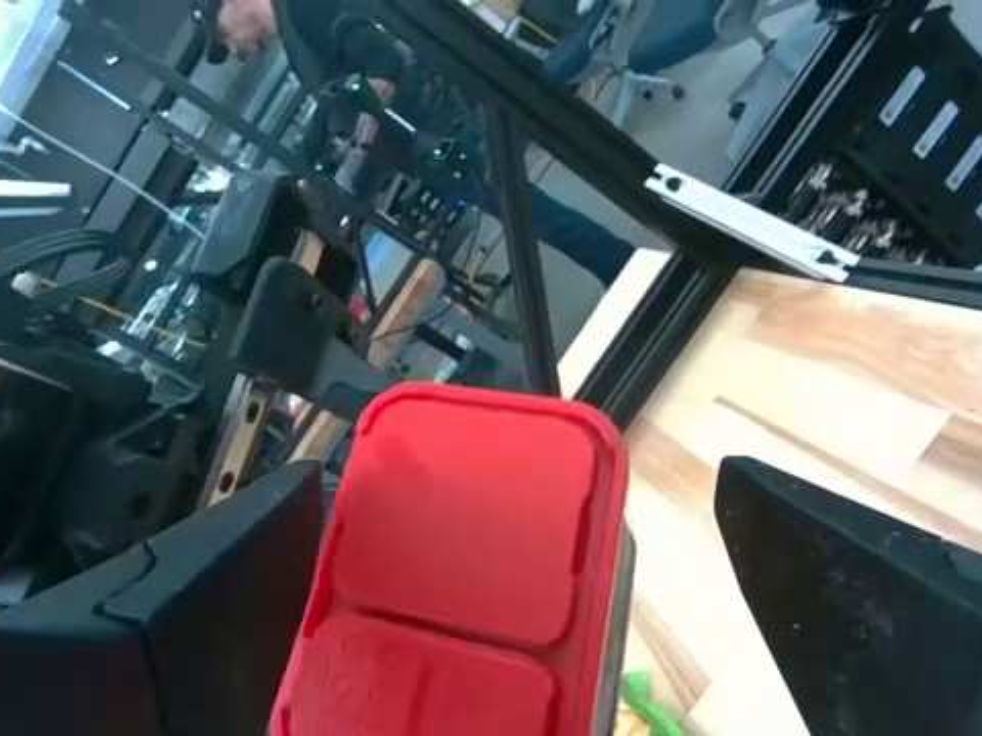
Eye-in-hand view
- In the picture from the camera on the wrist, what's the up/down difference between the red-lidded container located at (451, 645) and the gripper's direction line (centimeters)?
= 1.6 down
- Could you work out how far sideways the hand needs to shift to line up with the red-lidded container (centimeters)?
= 1.3 to the left
